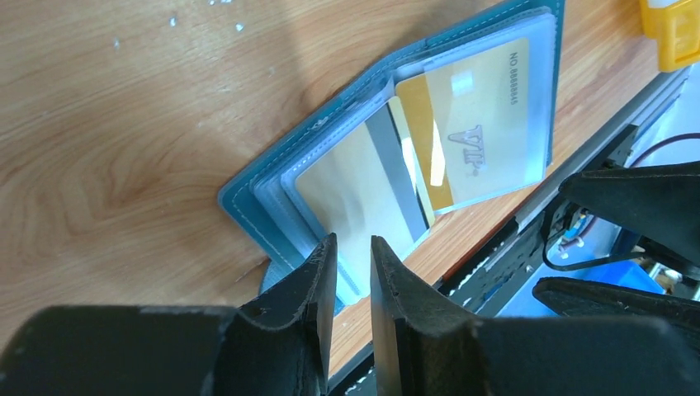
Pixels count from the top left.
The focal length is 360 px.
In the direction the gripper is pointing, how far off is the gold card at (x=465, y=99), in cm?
Approx. 4.7 cm.
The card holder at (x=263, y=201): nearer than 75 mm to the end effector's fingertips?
yes
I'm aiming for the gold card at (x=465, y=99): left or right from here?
My answer: right.
